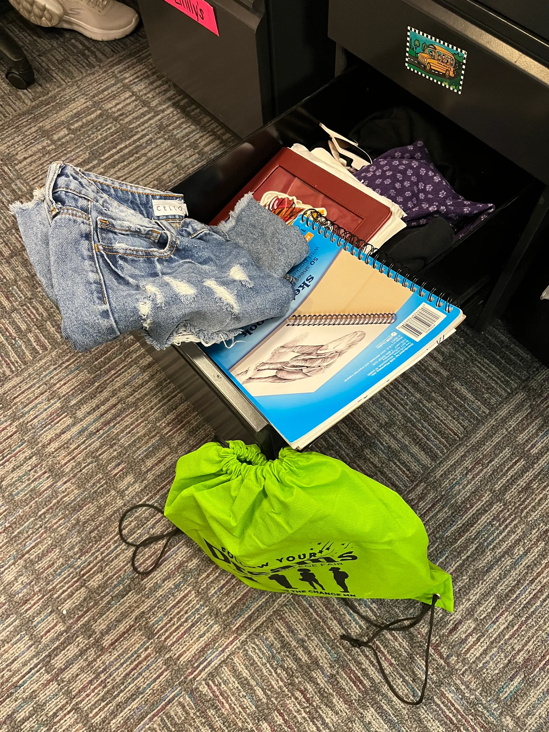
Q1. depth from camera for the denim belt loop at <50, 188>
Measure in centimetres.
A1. The denim belt loop at <50, 188> sits about 88.2 centimetres away.

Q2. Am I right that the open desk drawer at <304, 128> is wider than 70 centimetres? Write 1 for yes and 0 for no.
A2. 0

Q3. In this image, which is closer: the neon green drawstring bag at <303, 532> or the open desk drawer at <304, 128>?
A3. The neon green drawstring bag is in front.

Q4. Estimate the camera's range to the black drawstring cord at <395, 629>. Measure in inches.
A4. 41.7 inches.

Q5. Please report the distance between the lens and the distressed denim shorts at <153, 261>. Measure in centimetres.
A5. About 91.8 centimetres.

